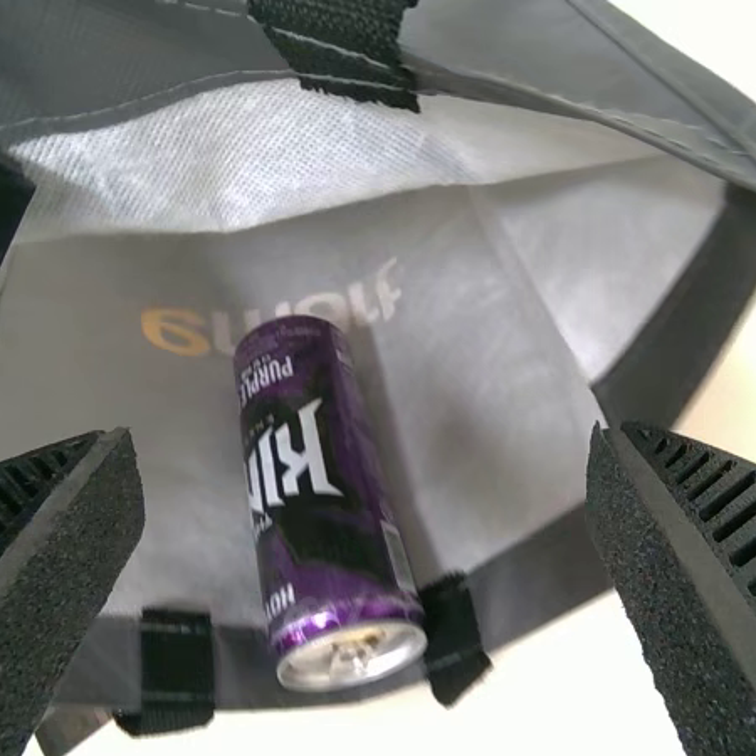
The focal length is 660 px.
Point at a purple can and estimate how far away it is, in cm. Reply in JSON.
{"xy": [323, 504], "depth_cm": 23.9}
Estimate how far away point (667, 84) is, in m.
0.126
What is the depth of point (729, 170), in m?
0.119
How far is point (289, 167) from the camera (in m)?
0.153
